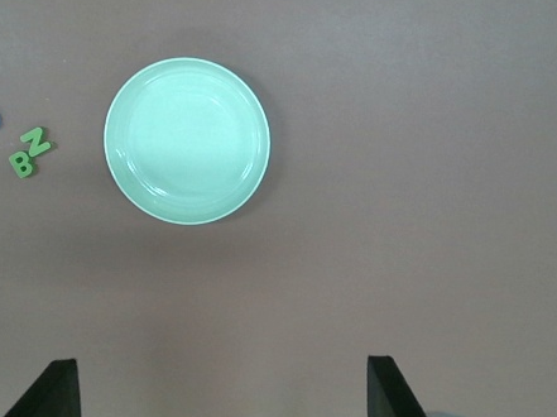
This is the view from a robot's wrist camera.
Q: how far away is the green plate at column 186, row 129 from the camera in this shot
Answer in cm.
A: about 59.9 cm
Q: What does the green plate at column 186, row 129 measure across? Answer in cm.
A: about 19.8 cm
